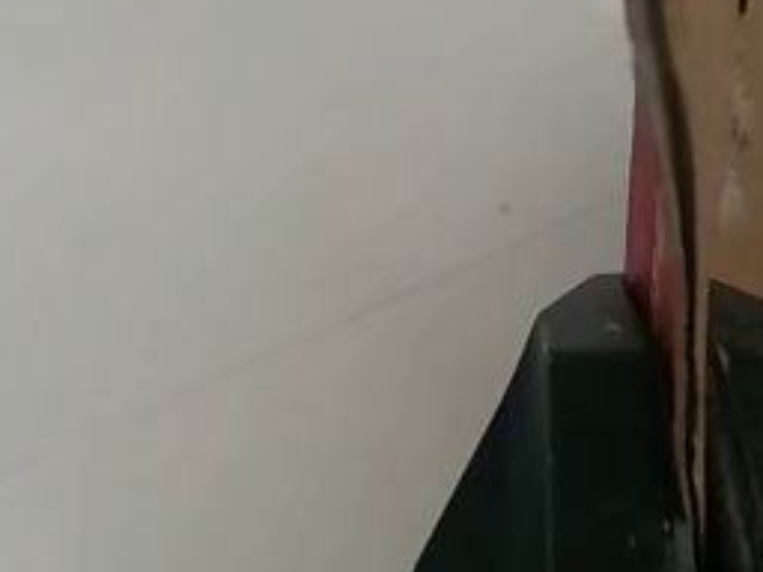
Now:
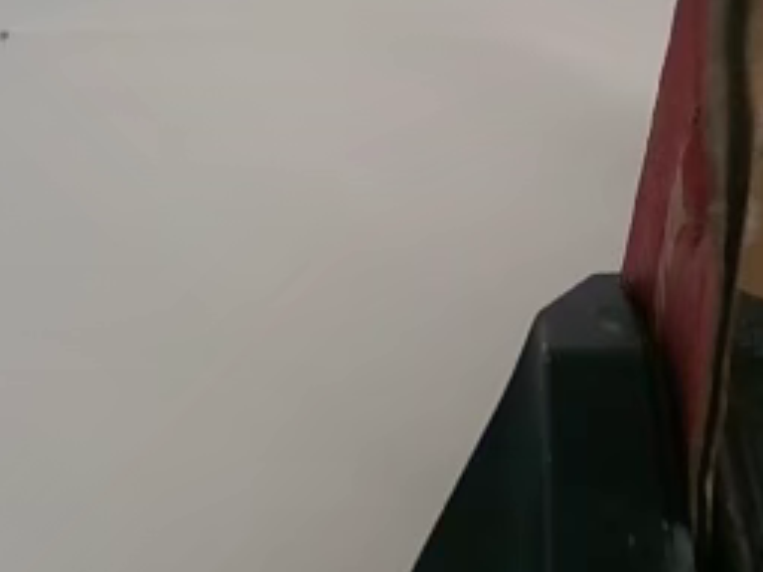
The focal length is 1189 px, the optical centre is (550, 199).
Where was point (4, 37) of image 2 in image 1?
out of view
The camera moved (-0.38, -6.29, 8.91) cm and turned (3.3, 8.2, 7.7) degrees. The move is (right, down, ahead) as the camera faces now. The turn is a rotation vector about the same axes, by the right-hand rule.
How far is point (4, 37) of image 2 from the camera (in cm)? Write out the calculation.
Same point in image 1: out of view, so can't triangulate
Estimated depth ~ 49.6 cm
